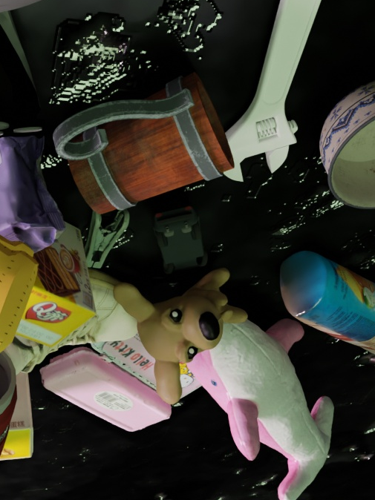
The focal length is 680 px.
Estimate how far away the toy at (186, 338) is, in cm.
68.5
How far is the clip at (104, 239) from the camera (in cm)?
64.4
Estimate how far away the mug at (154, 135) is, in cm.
51.7
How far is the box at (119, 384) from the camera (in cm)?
82.8
